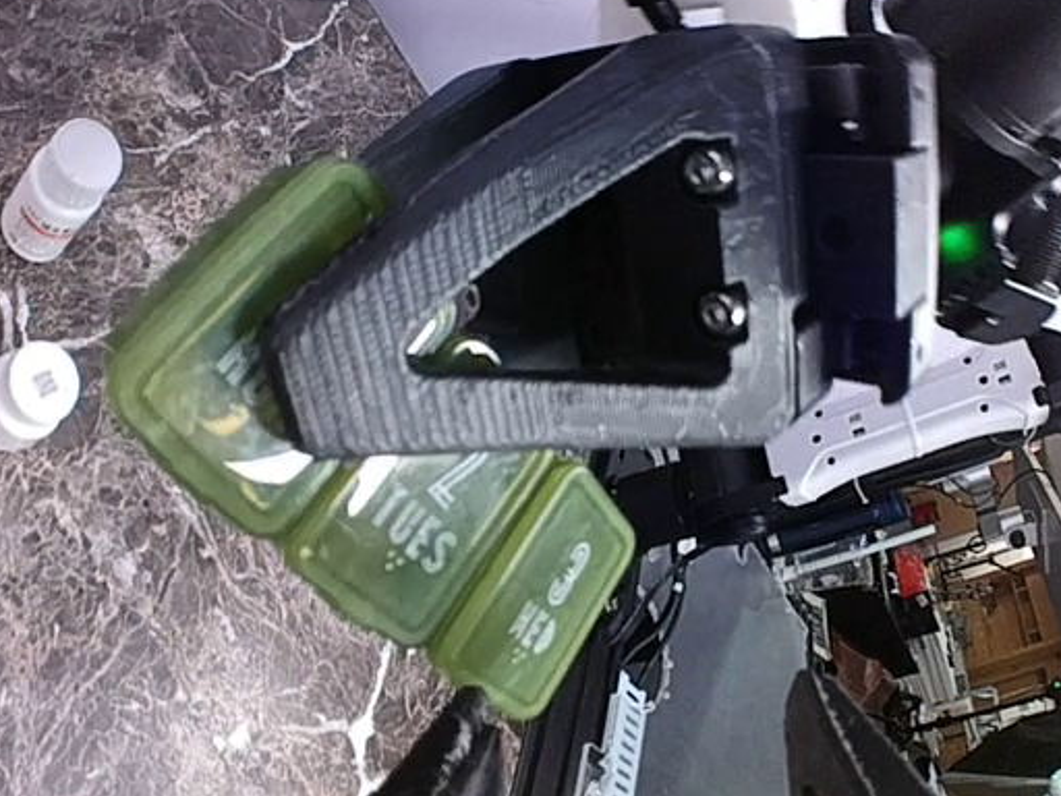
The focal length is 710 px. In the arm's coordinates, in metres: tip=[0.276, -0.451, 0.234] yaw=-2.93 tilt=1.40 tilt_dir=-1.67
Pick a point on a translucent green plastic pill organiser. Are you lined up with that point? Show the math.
Translucent green plastic pill organiser: at (481, 560)
Going straight down, the gripper lands at: (89, 726)
Gap right in the picture ≈ -0.021 m (measured in the arm's xy plane; from this camera angle, the point appears right of the landing spot)
Gap up in the picture ≈ 0.020 m
Picture right, in the arm's axes = (cos(yaw), sin(yaw)) = (cos(-2.93), sin(-2.93)) = (-0.978, -0.210)
Picture up, in the arm's axes = (-sin(yaw), cos(yaw)) = (0.210, -0.978)
Move = gap right × picture right + gap up × picture up = -0.021 × (-0.978, -0.210) + 0.020 × (0.210, -0.978) = (0.025, -0.015) m
Target = tip + move = (0.276, -0.451) + (0.025, -0.015) = (0.301, -0.466) m
Distance to move = √(0.025² + (-0.015)²) = 0.029 m
Lined up (within 0.02 m)? 0.029 ≥ 0.02, so no
